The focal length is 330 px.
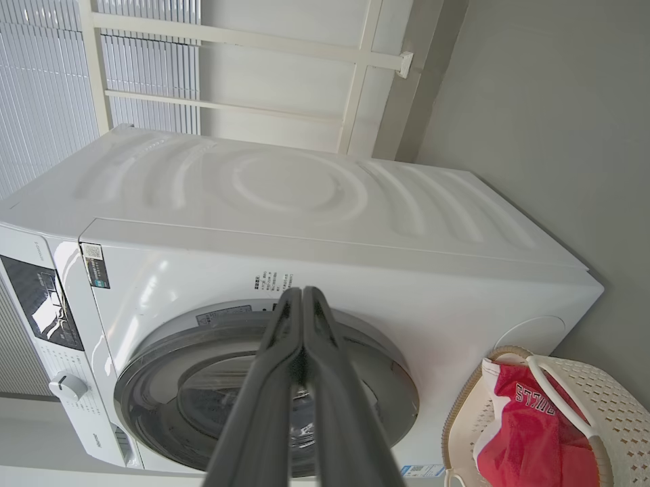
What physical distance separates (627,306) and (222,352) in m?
0.534

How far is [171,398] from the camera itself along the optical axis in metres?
0.518

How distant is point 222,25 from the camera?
1.026 meters

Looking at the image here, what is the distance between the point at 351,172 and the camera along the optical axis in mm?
674

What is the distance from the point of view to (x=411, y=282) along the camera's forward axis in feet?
1.407

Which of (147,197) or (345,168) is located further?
(345,168)

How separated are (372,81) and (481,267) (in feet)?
2.958

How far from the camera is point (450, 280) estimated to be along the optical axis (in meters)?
0.432

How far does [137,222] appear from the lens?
15.83 inches

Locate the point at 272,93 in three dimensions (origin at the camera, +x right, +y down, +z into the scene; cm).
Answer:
(-18.2, -52.2, 113.3)

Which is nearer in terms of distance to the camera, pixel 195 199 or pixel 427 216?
pixel 195 199

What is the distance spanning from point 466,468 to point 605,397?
10.71 inches

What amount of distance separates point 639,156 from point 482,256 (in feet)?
0.774

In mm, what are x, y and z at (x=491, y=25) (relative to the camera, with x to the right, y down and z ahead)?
(389, -510, 798)

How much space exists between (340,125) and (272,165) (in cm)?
62.0

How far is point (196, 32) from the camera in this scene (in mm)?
972

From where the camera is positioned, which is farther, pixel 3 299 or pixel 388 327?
pixel 3 299

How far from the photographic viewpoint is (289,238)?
1.429 feet

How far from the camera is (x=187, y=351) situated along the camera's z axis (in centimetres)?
41.2

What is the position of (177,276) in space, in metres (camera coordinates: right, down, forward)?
(-0.182, 0.041, 0.396)

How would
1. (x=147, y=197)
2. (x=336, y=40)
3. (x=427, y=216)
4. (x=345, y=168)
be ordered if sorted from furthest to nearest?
(x=336, y=40) → (x=345, y=168) → (x=427, y=216) → (x=147, y=197)

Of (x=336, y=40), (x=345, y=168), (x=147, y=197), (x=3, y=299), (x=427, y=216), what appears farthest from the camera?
(x=3, y=299)

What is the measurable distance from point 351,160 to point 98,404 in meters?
0.670
